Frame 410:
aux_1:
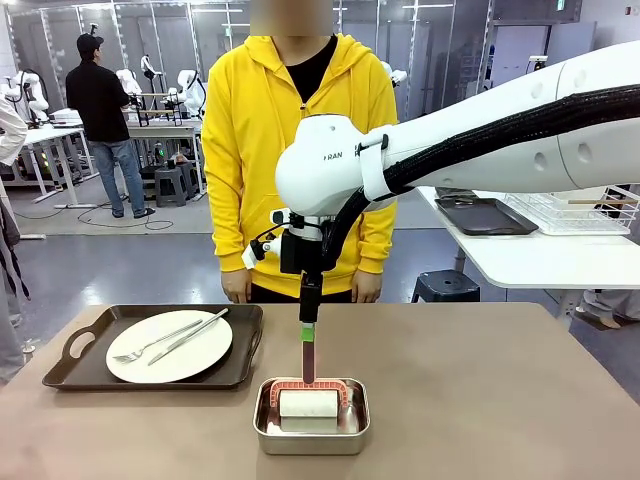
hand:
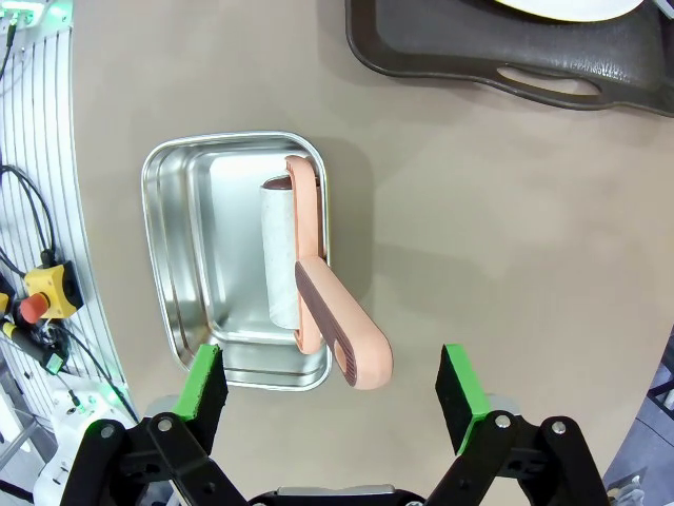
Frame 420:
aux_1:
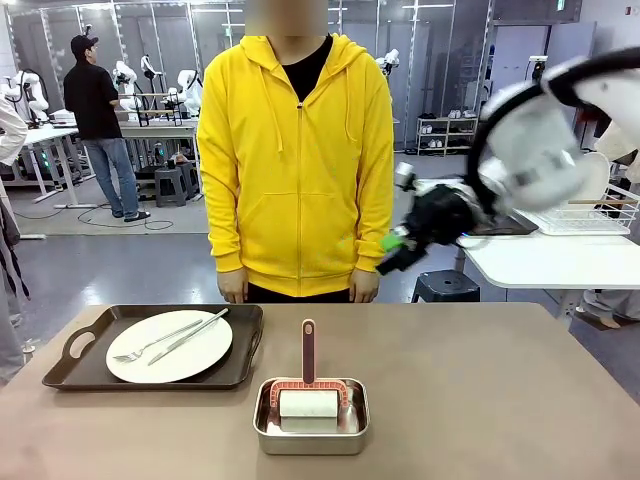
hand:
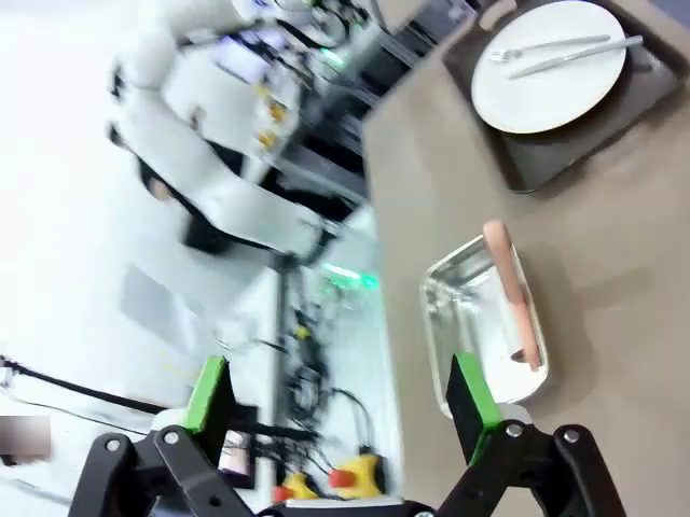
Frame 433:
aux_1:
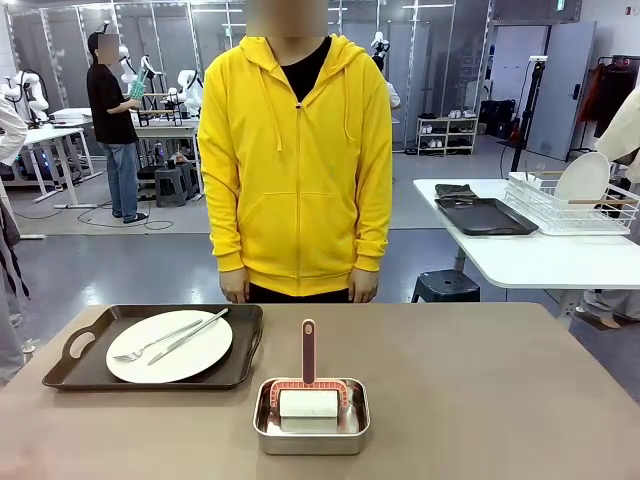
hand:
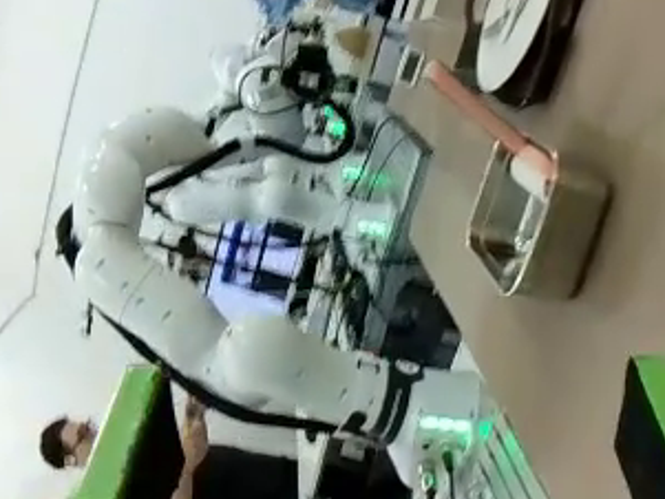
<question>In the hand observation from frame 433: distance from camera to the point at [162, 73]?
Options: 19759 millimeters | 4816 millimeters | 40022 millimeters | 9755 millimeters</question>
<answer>4816 millimeters</answer>
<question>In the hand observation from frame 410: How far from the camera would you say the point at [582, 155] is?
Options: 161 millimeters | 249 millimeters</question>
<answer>249 millimeters</answer>
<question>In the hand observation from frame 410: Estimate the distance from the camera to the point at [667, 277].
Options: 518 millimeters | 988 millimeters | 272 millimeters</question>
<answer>272 millimeters</answer>
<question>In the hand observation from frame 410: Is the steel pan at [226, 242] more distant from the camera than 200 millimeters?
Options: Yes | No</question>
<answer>Yes</answer>
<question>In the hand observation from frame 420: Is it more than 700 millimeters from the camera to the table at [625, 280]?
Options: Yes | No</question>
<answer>No</answer>
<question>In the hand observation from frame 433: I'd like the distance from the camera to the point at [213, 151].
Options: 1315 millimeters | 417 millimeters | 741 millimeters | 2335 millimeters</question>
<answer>1315 millimeters</answer>
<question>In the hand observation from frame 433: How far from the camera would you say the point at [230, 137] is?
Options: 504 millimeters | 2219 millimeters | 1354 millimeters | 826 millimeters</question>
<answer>1354 millimeters</answer>
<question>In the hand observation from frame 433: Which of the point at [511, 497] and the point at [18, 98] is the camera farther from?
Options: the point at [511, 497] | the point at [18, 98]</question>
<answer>the point at [18, 98]</answer>
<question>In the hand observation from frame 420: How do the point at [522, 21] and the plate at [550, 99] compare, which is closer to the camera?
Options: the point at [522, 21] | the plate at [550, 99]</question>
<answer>the plate at [550, 99]</answer>
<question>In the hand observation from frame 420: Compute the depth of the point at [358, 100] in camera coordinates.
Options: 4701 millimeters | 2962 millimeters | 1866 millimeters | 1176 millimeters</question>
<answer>1866 millimeters</answer>
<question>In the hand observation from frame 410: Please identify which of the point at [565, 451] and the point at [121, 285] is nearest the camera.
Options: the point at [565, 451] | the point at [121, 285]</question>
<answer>the point at [565, 451]</answer>
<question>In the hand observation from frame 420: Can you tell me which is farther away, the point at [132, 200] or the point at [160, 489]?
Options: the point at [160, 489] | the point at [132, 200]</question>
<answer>the point at [132, 200]</answer>
